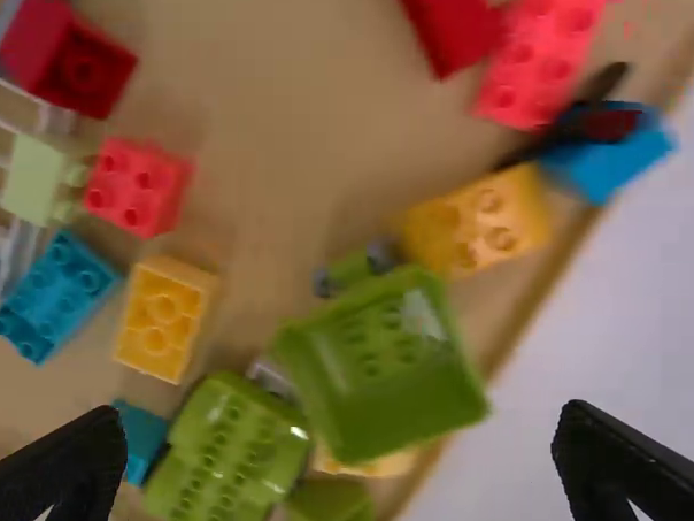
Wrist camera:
Question: from the fingertips, is the yellow block at (170, 292) under 9 inches away
Answer yes or no.
Answer: yes

Question: from the fingertips, is the red block at (60, 59) under 5 inches away
Answer yes or no.
Answer: no

Question: from the fingertips, is the pale green block at (47, 168) under 20 inches away
Answer yes or no.
Answer: yes

